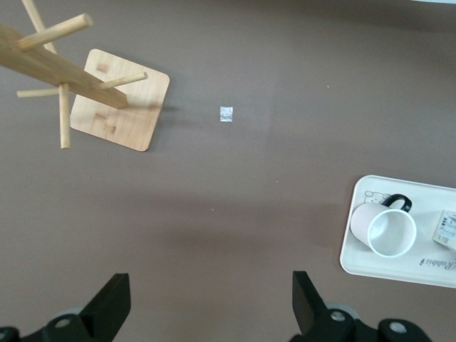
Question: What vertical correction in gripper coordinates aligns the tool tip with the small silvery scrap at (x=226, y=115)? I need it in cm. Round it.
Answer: It's 15cm up in the gripper's frame.

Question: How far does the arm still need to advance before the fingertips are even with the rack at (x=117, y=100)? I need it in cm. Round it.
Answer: Still 34cm.

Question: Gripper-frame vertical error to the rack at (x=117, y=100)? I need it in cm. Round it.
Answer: It's 16cm up in the gripper's frame.

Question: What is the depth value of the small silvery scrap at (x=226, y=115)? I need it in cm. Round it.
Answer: Maybe 56cm.

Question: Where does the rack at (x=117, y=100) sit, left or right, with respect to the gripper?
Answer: Left, as far as I can tell.

